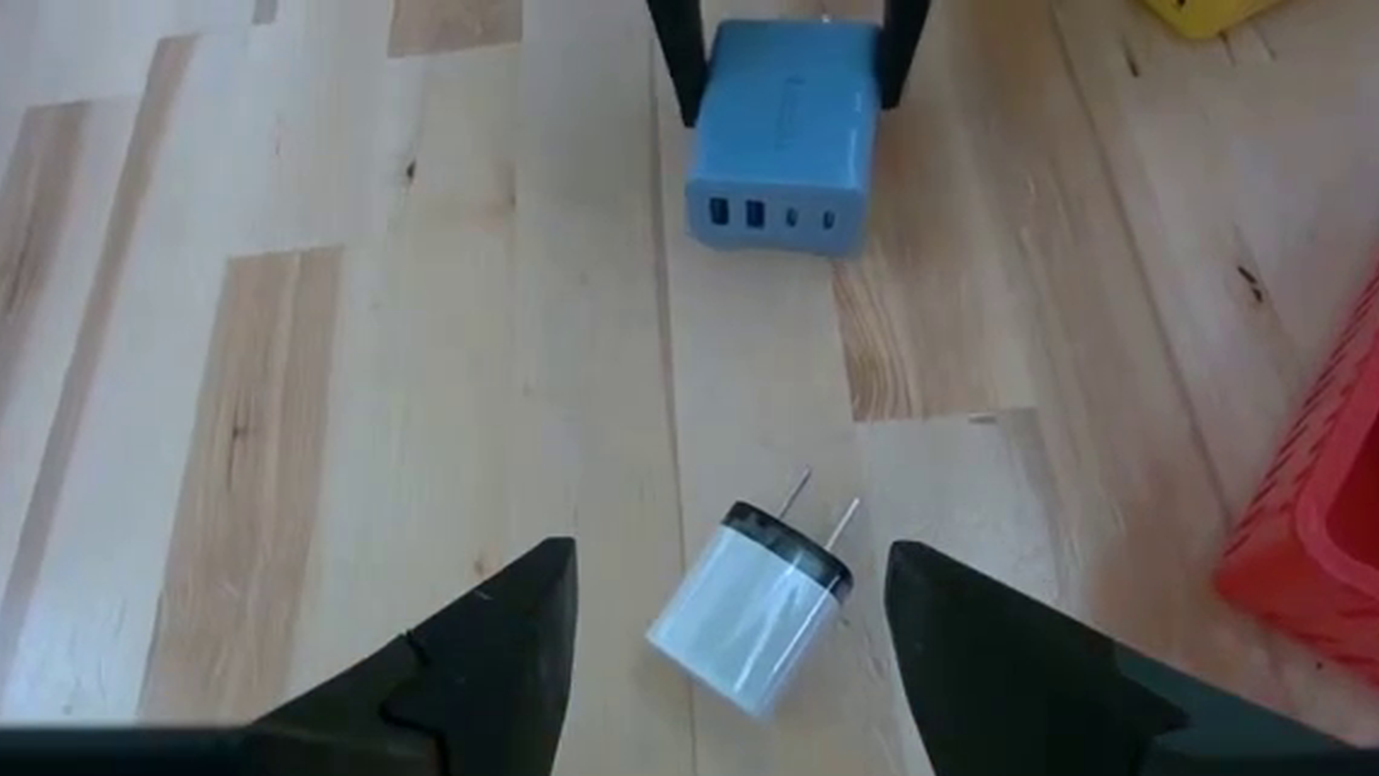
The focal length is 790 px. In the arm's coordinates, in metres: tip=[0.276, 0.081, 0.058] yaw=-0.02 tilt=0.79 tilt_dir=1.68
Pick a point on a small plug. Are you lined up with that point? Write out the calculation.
Small plug: pixel (751, 617)
Spot straight below the gripper: (742, 629)
Error right in the picture ≈ 0.002 m
Error up in the picture ≈ 0.002 m
Picture right, in the arm's axes = (cos(yaw), sin(yaw)) = (cos(-0.02), sin(-0.02)) = (1.000, -0.020)
Picture up, in the arm's axes = (-sin(yaw), cos(yaw)) = (0.020, 1.000)
Move = error right · picture right + error up · picture up = 0.002 · (1.000, -0.020) + 0.002 · (0.020, 1.000) = (0.002, 0.002) m
New position = tip + move = (0.276, 0.081) + (0.002, 0.002) = (0.278, 0.083) m
Distance to move = √(0.002² + 0.002²) = 0.003 m
Lined up (within 0.02 m)? 0.003 < 0.02, so yes
